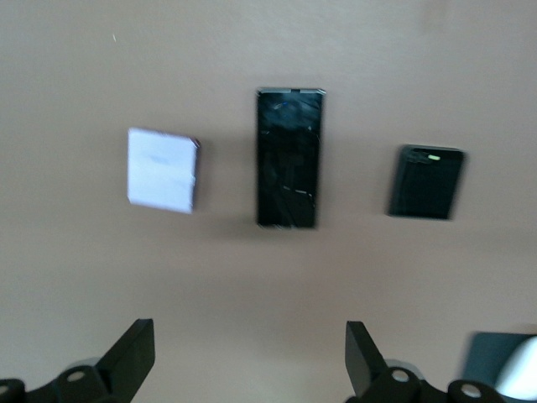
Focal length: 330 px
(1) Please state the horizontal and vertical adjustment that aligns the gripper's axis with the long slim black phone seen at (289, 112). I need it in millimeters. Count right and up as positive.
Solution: (+30, +144)
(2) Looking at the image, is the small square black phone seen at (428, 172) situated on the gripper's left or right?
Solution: right
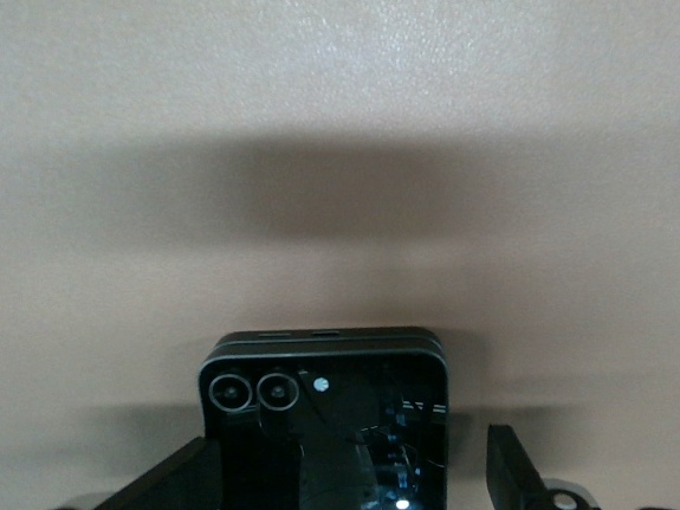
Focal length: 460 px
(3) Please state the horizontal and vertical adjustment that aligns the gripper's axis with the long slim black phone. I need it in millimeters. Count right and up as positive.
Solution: (-6, +19)
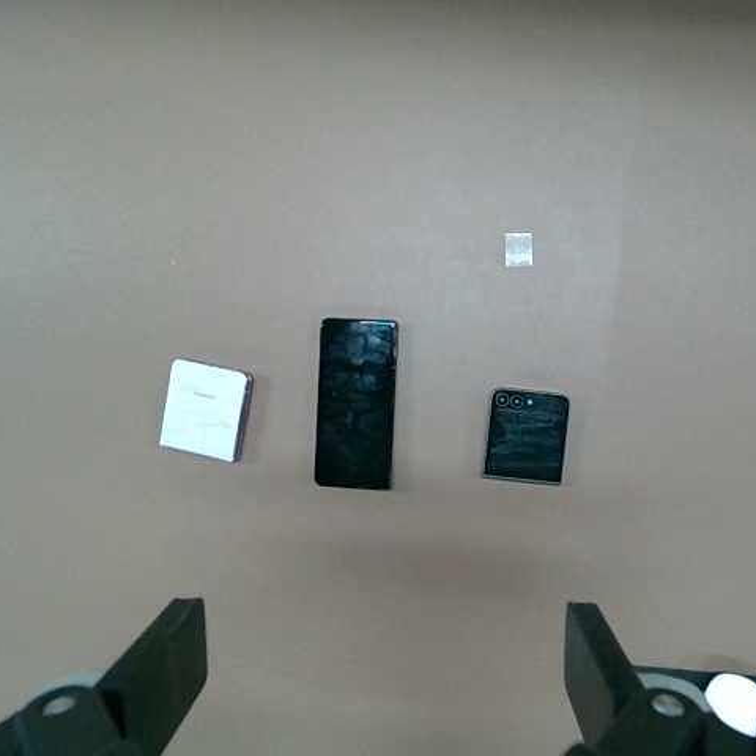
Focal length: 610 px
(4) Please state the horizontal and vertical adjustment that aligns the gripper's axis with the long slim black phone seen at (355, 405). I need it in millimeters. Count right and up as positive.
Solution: (-55, +8)
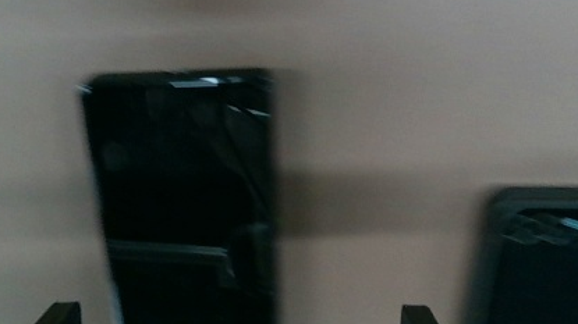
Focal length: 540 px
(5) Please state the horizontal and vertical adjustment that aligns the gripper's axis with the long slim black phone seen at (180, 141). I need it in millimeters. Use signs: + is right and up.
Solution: (-25, +48)
